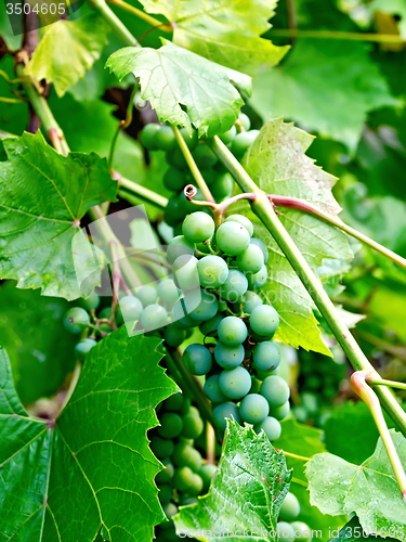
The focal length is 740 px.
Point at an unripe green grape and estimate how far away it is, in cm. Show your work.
Location: (185, 272)
Endpoints: (183, 255), (188, 289)
Size in pixels = sqrt((188 - 183)^2 + (289 - 255)^2) = 34 px
Actual size ≈ 1.4 cm
Distance from the camera = focal length * actual size / size in pixels = 740 * 1.4 / 34 = 30.5 cm
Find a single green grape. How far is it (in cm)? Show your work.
Location: (232, 237)
Endpoints: (219, 227), (246, 248)
Size in pixels = sqrt((246 - 219)^2 + (248 - 227)^2) = 34 px
Actual size ≈ 1.4 cm
Distance from the camera = focal length * actual size / size in pixels = 740 * 1.4 / 34 = 30.5 cm
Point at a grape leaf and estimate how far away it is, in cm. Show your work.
Location: (303, 229)
Endpoints: (279, 118), (305, 348)
Size in pixels = sqrt((305 - 279)^2 + (348 - 118)^2) = 231 px
Actual size ≈ 10.3 cm
Distance from the camera = focal length * actual size / size in pixels = 740 * 10.3 / 231 = 33.0 cm
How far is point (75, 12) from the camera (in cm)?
38.2
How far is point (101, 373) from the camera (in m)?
0.32
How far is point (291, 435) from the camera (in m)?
0.38
